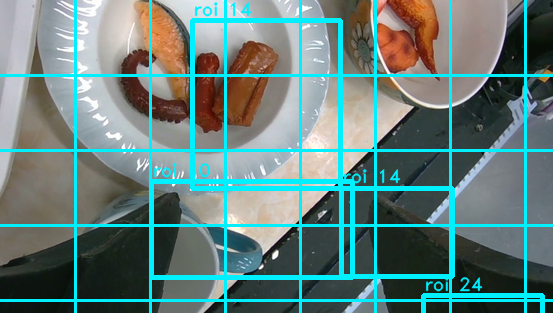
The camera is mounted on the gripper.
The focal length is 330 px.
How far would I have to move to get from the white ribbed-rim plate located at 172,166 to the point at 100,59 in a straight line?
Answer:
About 0.089 m
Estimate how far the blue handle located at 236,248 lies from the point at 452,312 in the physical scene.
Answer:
About 0.177 m
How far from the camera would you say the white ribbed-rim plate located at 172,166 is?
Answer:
About 0.245 m
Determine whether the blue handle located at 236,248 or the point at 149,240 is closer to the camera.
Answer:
The point at 149,240
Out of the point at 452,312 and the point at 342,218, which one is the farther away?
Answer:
The point at 342,218
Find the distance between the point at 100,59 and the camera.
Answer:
About 0.225 m
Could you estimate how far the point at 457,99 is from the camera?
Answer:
About 0.294 m
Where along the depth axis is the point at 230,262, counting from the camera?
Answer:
About 0.214 m
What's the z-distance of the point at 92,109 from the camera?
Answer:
About 0.220 m
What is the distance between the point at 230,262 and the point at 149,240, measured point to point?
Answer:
About 0.110 m
